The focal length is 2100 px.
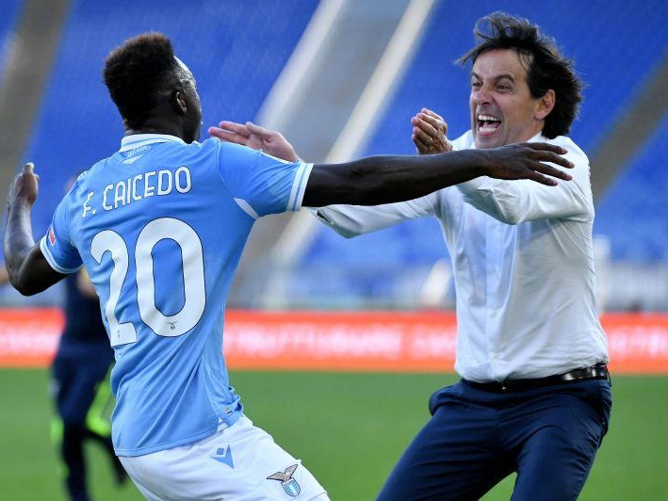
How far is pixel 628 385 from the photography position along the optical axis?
1050 inches

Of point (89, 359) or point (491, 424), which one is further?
point (89, 359)

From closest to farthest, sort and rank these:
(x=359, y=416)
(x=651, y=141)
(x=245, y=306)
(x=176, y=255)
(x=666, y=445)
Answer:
(x=176, y=255)
(x=666, y=445)
(x=359, y=416)
(x=245, y=306)
(x=651, y=141)

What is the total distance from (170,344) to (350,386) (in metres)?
21.1

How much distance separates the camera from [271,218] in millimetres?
43743

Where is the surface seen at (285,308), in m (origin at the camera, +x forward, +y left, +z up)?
(33.50, 0.78, -0.92)

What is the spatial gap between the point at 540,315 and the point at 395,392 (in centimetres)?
1808

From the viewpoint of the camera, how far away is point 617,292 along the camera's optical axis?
32.6 meters

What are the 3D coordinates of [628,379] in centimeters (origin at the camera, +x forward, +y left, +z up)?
(2798, -393, -172)

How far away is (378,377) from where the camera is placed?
2972 centimetres

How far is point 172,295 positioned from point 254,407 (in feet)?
55.1

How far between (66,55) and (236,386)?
1935cm

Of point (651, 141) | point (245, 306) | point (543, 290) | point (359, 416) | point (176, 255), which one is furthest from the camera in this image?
point (651, 141)

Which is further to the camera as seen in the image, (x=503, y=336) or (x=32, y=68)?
(x=32, y=68)

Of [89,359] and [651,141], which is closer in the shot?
[89,359]

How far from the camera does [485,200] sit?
23.8ft

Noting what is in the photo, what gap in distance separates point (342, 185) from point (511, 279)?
173 cm

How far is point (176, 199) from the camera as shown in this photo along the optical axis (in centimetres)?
663

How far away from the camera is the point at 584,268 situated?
815 centimetres

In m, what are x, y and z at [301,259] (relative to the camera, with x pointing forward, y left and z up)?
(42.40, 0.67, -0.18)

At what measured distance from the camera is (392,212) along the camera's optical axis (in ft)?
29.1

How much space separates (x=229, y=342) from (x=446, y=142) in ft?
81.0

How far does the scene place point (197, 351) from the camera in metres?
6.61
